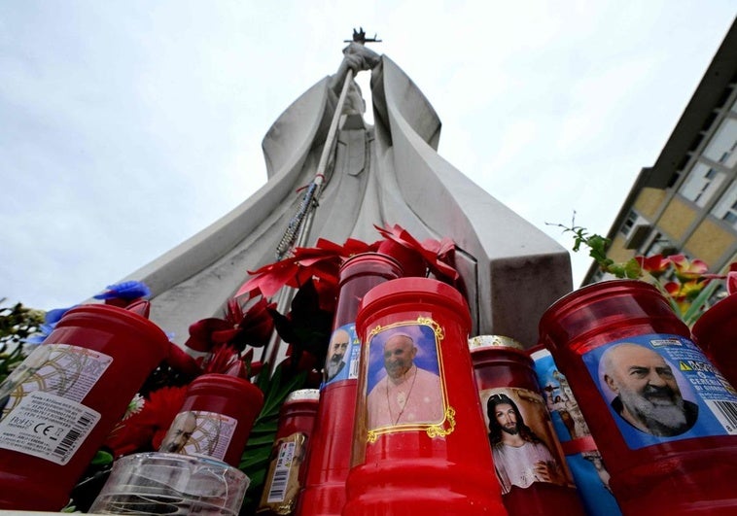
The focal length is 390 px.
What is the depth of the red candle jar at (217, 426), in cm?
43.0
